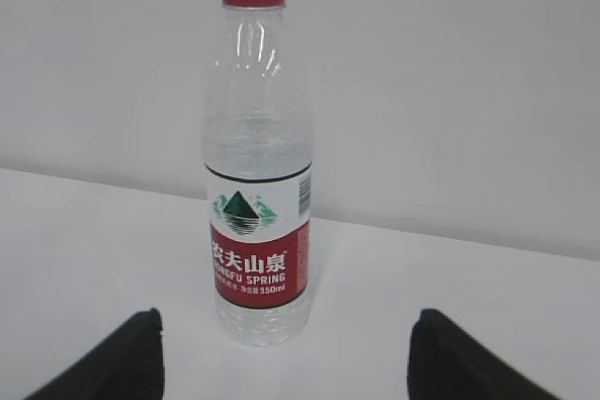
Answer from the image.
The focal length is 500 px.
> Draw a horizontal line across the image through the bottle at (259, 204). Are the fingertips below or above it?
The fingertips appear below the bottle at (259, 204) in the image.
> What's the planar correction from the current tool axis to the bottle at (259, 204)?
It's 1.0 centimeters to the left and 2.9 centimeters down in the gripper's frame.
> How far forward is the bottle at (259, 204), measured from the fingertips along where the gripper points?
Roughly 15.2 centimeters ahead of the tips.
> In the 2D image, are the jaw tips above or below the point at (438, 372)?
In the 2D image, the jaw tips are above the point at (438, 372).
